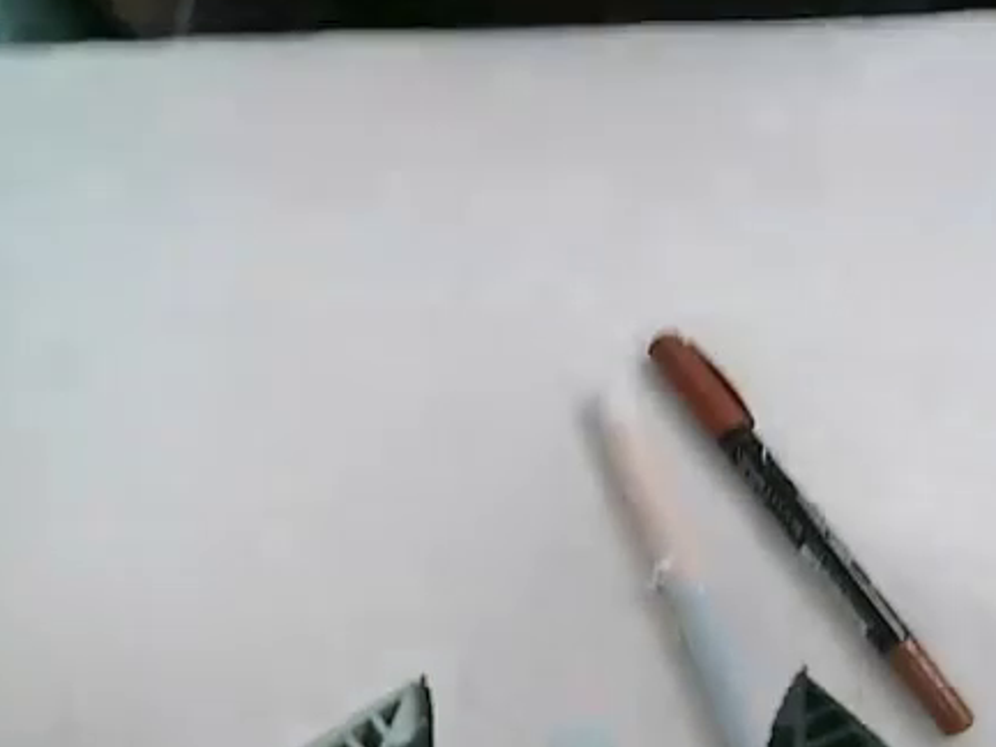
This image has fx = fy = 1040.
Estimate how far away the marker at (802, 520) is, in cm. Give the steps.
True size ≈ 14.7 cm
Endpoints: (663, 335), (961, 731)
Size in the image = √((961 − 663)² + (731 − 335)²) = 496 px
Depth = focal length × true size ÷ size in the image = 1040 × 14.7 ÷ 496 = 30.8 cm
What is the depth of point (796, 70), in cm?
41.8
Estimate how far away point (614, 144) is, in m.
0.408
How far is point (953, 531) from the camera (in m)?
0.314
